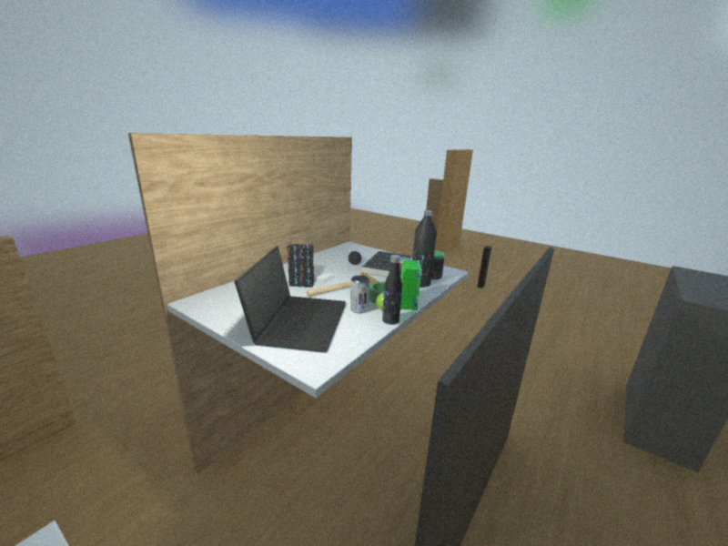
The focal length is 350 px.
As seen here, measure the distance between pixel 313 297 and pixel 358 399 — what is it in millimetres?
941

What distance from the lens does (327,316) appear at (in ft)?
3.915

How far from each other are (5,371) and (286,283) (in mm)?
1321

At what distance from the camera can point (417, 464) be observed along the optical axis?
1.644m

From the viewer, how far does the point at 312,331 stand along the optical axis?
1.099m

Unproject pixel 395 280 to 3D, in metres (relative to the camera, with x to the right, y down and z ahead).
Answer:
(0.100, 0.025, 1.128)

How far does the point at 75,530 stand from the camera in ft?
4.341

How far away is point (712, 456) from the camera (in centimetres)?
175.0

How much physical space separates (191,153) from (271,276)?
1.629ft

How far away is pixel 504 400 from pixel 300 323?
32.19 inches

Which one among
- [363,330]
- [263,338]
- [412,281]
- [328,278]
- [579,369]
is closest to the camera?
[263,338]

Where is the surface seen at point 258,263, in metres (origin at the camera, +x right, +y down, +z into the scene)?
(-0.328, -0.030, 1.105)

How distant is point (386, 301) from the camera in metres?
1.158

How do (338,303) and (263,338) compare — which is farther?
(338,303)

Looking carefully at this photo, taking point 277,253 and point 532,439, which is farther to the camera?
point 532,439

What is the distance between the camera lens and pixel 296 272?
1411 millimetres

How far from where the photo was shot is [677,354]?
1.574 meters
